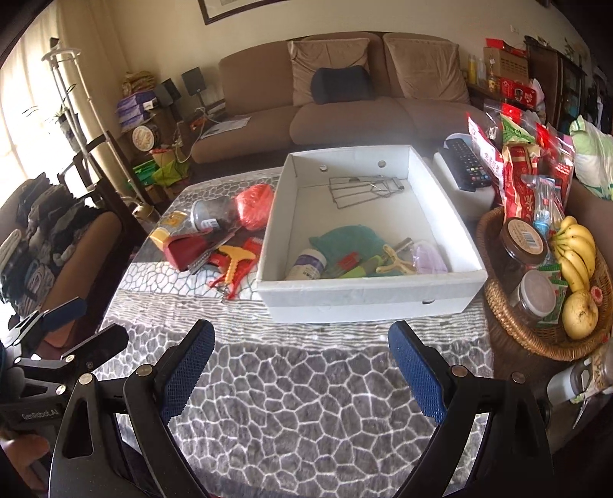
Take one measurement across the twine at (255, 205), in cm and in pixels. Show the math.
True size ~ 9.5 cm
Endpoints: (252, 185), (260, 228)
Size in pixels = sqrt((260 - 252)**2 + (228 - 185)**2) = 44 px
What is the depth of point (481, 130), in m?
0.34
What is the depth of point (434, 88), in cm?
104.4
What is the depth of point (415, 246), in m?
0.40
